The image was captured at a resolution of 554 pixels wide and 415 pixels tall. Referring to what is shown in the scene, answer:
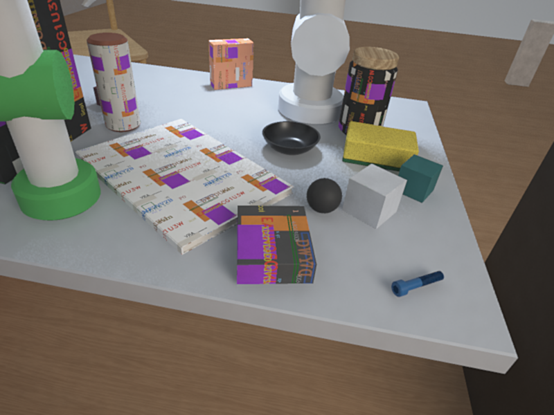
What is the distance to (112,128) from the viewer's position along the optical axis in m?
0.587

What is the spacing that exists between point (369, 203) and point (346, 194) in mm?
31

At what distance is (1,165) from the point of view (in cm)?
45.8

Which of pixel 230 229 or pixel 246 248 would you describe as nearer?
pixel 246 248

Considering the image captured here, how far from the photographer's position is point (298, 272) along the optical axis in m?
0.367

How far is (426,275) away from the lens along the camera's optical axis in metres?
0.382

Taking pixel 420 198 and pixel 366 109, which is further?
pixel 366 109

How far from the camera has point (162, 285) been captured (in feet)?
1.196

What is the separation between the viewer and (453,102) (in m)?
2.628

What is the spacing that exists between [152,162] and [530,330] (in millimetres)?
791

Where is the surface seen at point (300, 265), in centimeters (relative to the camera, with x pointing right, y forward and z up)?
(2.2, 36.2, -5.5)

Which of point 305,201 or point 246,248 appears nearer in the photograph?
point 246,248

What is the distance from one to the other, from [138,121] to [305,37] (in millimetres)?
290

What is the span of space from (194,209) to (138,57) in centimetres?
134.6

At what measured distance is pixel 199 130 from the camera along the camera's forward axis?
0.595 m

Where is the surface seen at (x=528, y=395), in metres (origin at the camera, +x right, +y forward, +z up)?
(0.491, 0.751, -0.367)

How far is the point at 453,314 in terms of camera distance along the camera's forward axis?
1.186 feet
